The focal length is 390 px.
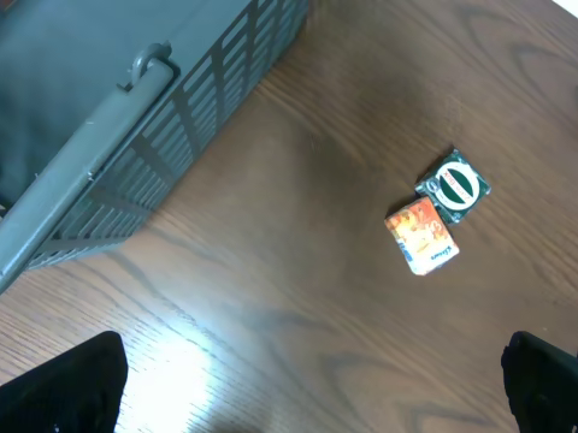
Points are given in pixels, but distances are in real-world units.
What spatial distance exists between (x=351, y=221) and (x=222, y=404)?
24.0 cm

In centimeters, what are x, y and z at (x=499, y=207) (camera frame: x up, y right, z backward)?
(1.1, 26.0, -46.7)

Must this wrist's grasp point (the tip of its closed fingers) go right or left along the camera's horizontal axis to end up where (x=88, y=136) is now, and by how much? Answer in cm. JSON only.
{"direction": "left", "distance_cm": 9.5}

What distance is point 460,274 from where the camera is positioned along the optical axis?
45.2cm

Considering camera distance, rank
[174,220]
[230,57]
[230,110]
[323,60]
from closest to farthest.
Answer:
[230,57] → [230,110] → [174,220] → [323,60]

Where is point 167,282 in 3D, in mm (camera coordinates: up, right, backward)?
(-69, -127, -420)

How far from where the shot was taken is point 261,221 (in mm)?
437

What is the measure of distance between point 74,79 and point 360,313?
40.5 cm

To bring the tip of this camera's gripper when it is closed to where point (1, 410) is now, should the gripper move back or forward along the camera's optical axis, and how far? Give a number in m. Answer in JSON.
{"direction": "back", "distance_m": 0.030}

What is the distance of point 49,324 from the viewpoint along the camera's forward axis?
40.5 cm

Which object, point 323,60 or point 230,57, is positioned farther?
point 323,60

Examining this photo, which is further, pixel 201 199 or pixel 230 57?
pixel 201 199

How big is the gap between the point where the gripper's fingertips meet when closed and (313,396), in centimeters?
36.4

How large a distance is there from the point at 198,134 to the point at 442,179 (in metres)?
0.273

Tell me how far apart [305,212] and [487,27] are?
34.8 cm

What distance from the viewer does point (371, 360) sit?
1.415 feet

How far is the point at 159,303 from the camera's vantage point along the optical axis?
16.42 inches

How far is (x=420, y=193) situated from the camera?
448 millimetres

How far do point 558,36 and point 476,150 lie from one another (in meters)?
0.212

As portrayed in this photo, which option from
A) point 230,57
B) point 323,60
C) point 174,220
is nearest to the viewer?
point 230,57

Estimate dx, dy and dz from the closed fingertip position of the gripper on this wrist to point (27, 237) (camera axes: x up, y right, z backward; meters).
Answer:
(0.025, -0.116, -0.076)

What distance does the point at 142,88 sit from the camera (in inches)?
7.39

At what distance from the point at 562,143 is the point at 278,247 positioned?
0.393 meters

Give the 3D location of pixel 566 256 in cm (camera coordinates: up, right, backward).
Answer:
(-5.1, 34.9, -46.8)

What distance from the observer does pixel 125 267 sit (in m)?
0.418

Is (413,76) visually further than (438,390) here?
Yes

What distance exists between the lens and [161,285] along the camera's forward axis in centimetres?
41.9
